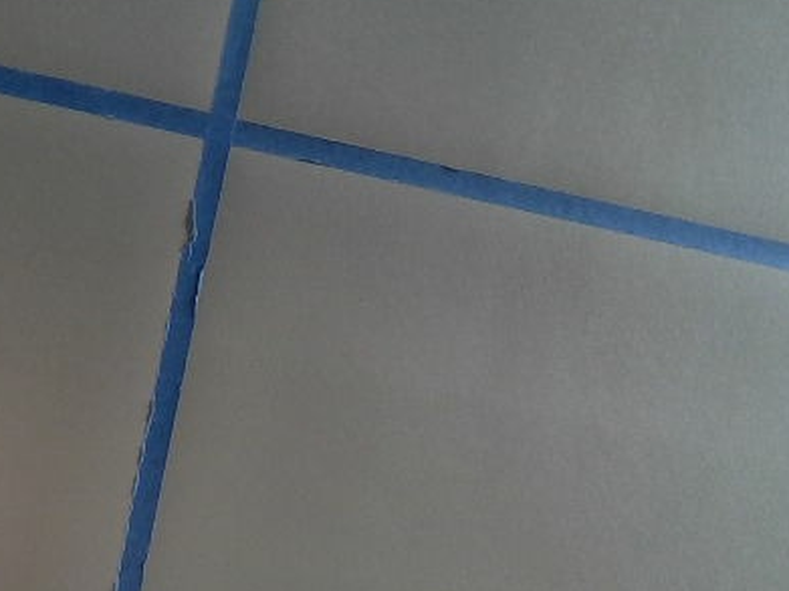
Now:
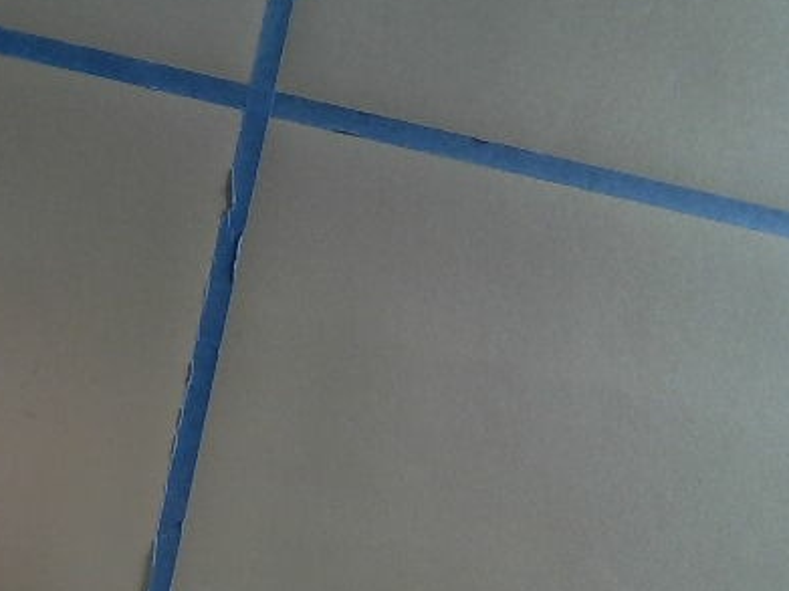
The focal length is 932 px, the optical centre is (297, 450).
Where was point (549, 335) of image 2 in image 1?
[522, 369]
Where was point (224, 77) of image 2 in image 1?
[185, 105]
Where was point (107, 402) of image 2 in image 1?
[66, 441]
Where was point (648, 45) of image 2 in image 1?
[624, 68]
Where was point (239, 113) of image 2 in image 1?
[200, 143]
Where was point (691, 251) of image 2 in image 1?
[668, 280]
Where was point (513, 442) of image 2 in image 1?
[485, 479]
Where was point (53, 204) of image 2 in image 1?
[8, 238]
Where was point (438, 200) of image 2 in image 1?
[407, 230]
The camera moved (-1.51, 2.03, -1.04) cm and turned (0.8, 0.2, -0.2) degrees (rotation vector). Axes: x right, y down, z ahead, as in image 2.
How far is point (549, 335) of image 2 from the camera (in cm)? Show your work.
Match in image 1: (522, 369)
Lens distortion: small
Corrected for the turn = (522, 369) rotated by (-0.8, -0.2, 0.2) degrees = (519, 383)
Shift in y = 383 - 335 = 48 px
Pixels from centre = 383 - 450 = -67 px
Depth = (focal length · move down - pixels from centre · move ahead) / shift = (932 · 2.03 - (-67) · (-1.04)) / 48 = (1891.96 - 69.68) / 48 = 1822.28 / 48 = 38.0 cm
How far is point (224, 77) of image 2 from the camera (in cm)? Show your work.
Match in image 1: (185, 105)
Lens distortion: small
Corrected for the turn = (185, 105) rotated by (-0.8, -0.2, 0.2) degrees = (183, 119)
Shift in y = 119 - 77 = 42 px
Pixels from centre = 119 - 450 = -331 px
Depth = (focal length · move down - pixels from centre · move ahead) / shift = (932 · 2.03 - (-331) · (-1.04)) / 42 = (1891.96 - 344.24) / 42 = 1547.72 / 42 = 36.9 cm
